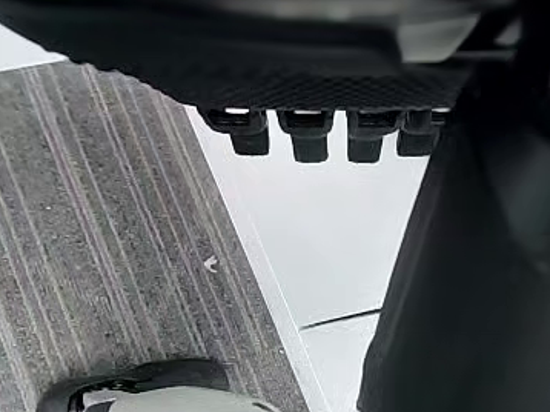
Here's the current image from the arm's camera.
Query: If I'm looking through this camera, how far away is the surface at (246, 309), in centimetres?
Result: 60.3 centimetres.
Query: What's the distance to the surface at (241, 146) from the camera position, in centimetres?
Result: Roughly 13.0 centimetres from the viewpoint.
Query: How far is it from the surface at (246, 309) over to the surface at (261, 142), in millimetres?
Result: Close to 501 millimetres.
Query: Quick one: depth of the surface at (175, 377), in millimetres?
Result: The depth is 537 millimetres.
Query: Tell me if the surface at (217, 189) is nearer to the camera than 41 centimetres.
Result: no
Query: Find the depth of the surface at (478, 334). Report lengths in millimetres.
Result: Its depth is about 51 millimetres.
